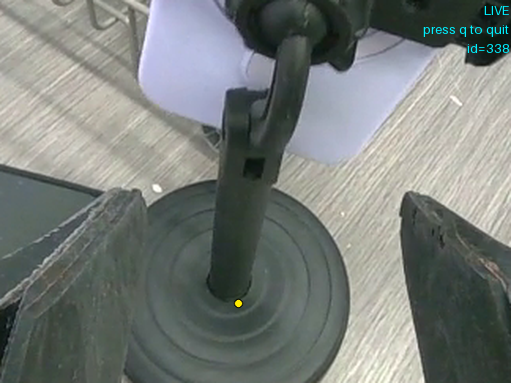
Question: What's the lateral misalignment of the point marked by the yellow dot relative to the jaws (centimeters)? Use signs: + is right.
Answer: -1.7

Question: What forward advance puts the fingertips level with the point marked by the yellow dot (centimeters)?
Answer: 3.4

